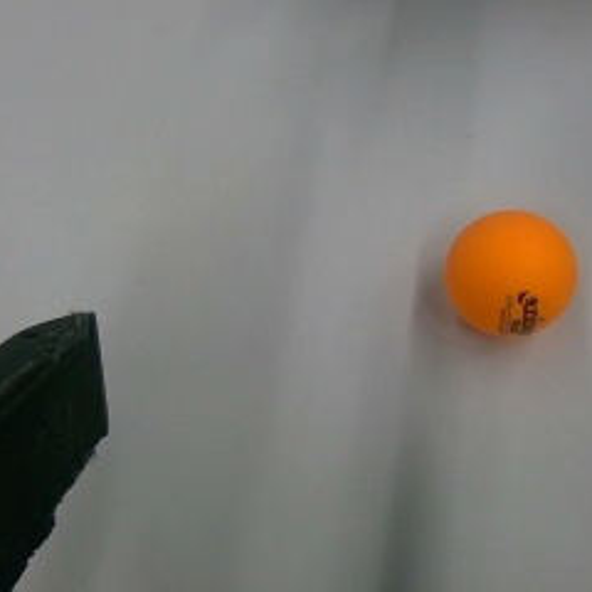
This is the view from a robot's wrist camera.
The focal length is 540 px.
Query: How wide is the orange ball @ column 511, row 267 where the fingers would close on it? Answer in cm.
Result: 3.8 cm
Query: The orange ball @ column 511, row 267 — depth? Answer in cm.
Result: That's 15.5 cm.
